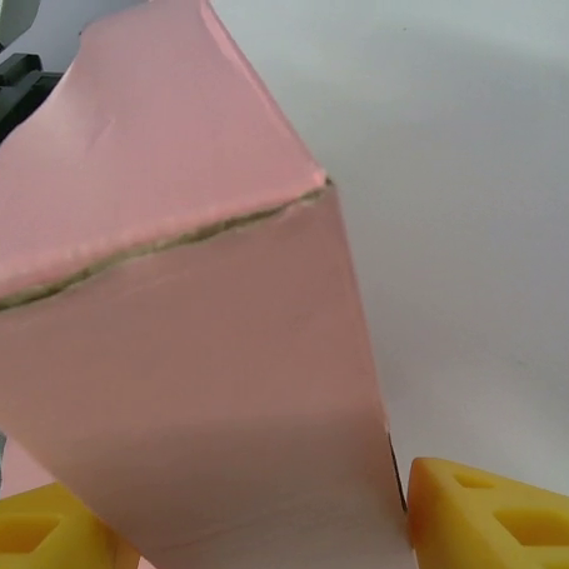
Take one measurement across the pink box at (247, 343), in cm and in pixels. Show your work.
True span ≈ 7.5 cm
Edge pixels: (11, 135), (394, 472)
Span in pixels = √((394 - 11)² + (472 - 135)²) = 510 px
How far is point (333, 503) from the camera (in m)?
0.077
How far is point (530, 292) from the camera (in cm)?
22.0
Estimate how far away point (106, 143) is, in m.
0.062
